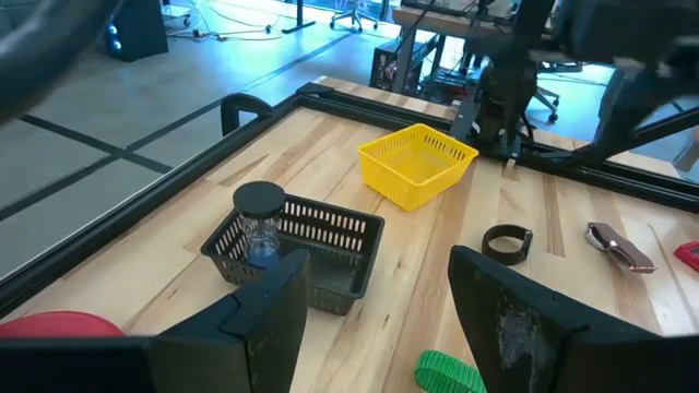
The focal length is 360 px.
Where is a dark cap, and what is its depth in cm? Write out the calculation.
Pixel: (258, 195)
Edge pixels: (234, 200), (284, 200)
Size in the image = 284 - 234 = 50 px
Physical size ≈ 4.3 cm
Depth = focal length · physical size / size in the image = 360 · 4.3 / 50 = 31.0 cm
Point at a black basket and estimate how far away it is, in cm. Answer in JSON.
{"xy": [323, 228], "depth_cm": 40.2}
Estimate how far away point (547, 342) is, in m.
0.06
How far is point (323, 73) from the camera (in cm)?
334.5
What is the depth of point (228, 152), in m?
0.55
